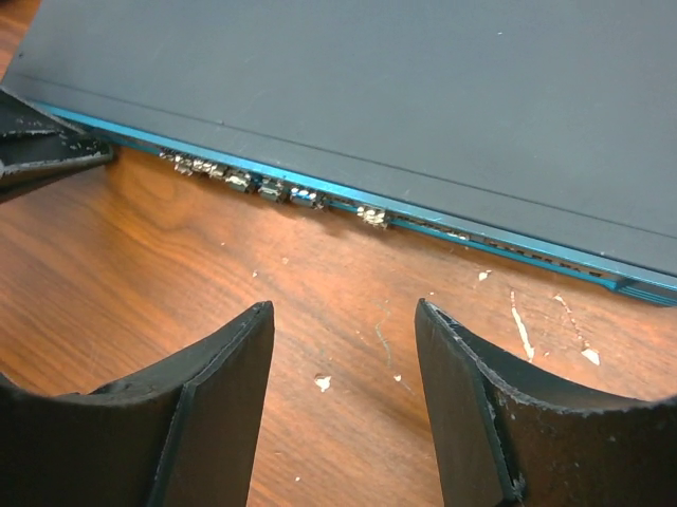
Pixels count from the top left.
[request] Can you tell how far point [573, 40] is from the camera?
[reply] Approximately 19.8 centimeters.
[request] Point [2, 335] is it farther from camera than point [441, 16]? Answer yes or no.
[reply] Yes.
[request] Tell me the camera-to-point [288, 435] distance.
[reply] Approximately 23.5 centimeters.
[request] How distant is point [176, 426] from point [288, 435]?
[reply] Approximately 18.6 centimeters.
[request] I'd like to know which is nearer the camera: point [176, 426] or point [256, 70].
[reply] Point [176, 426].
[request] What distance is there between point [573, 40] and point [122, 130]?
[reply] Approximately 25.7 centimeters.
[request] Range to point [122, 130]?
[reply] Approximately 25.6 centimeters.
